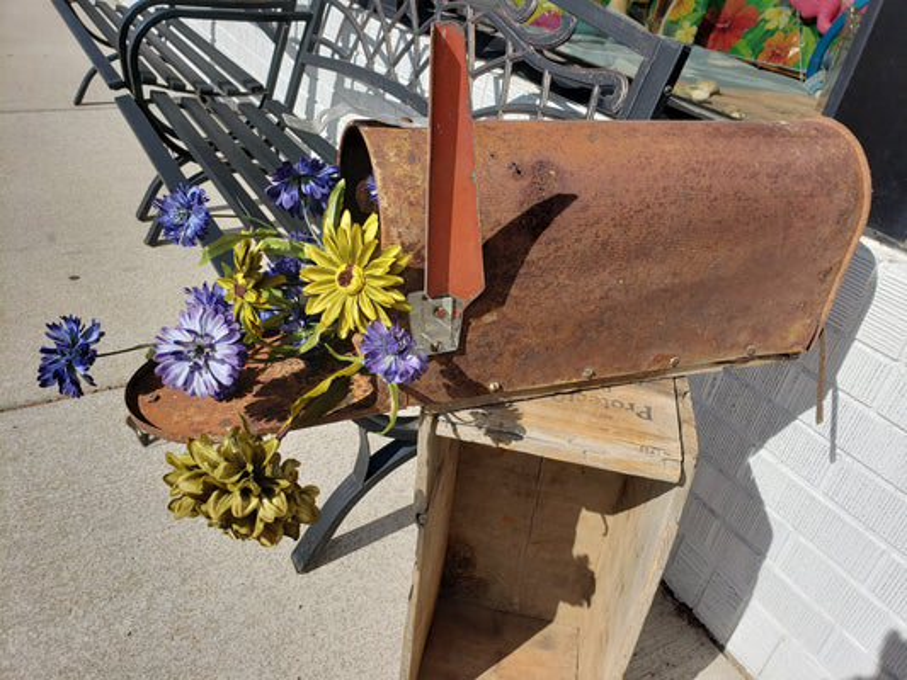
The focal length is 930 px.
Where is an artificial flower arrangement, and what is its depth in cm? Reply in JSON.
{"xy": [262, 327], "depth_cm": 86.2}
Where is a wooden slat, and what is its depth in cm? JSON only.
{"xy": [584, 429], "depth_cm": 96.3}
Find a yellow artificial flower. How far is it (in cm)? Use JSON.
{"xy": [240, 487], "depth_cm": 76.4}
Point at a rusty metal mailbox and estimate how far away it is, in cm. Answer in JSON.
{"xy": [632, 245], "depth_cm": 91.0}
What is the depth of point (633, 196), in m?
0.898
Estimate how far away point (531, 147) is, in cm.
89.2
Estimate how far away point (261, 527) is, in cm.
77.0
